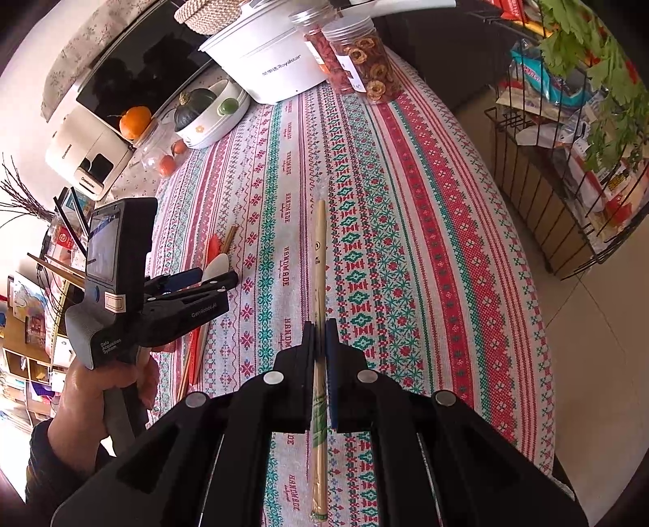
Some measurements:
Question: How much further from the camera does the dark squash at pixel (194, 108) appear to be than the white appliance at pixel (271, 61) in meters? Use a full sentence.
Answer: Subtracting the depth of the white appliance at pixel (271, 61) from that of the dark squash at pixel (194, 108) gives 0.087 m.

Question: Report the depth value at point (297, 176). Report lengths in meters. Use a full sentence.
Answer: Seen from the camera, point (297, 176) lies at a depth of 0.275 m.

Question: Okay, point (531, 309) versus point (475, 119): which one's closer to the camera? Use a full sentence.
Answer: Out of point (531, 309) and point (475, 119), closest to the camera is point (531, 309).

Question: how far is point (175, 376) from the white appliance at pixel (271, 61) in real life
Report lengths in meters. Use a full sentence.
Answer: Point (175, 376) lies at a distance from the white appliance at pixel (271, 61) of about 0.451 m.

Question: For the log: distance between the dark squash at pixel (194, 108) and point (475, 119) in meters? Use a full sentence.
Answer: A straight line from the dark squash at pixel (194, 108) to point (475, 119) would be 0.672 m long.

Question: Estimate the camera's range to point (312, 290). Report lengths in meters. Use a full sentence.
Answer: Point (312, 290) appears at a camera distance of 0.212 m.

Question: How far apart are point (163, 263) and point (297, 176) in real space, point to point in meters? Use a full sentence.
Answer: The straight-line distance between point (163, 263) and point (297, 176) is 0.271 m.

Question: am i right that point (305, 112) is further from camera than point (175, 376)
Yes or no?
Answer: yes

